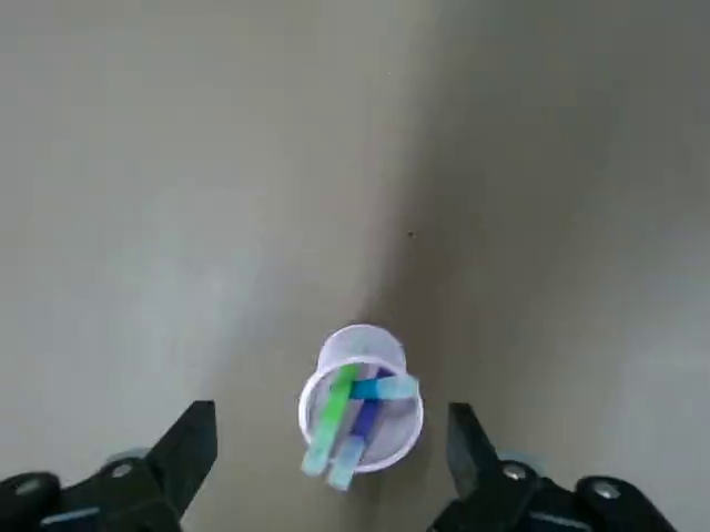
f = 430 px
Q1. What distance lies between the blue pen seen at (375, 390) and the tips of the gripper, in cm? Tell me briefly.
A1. It measures 16.7 centimeters.

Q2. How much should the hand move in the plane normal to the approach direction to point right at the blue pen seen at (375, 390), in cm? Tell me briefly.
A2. It's 1.9 centimeters to the right and 5.7 centimeters down.

